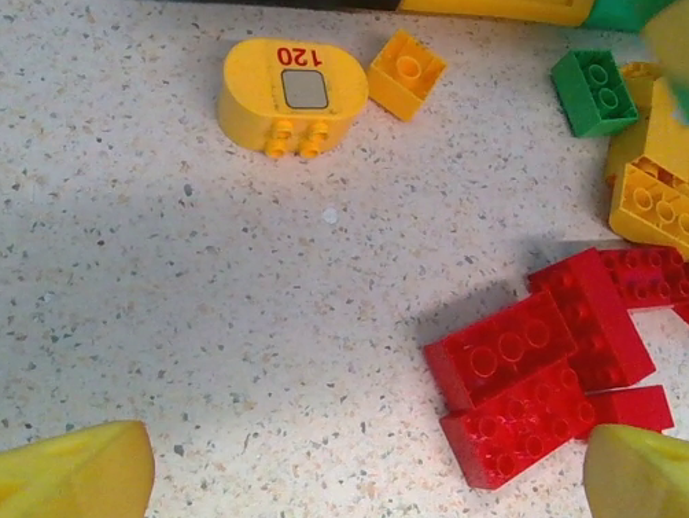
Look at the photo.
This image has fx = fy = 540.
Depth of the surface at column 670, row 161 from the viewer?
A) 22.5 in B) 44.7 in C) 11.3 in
C)

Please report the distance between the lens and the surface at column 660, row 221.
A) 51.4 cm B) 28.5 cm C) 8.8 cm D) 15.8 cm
B)

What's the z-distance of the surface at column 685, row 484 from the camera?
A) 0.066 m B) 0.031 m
A)

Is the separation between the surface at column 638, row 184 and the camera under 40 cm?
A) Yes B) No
A)

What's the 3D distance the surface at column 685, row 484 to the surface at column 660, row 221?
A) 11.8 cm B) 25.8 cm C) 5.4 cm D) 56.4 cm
B)

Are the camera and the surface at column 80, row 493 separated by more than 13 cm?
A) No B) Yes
A)

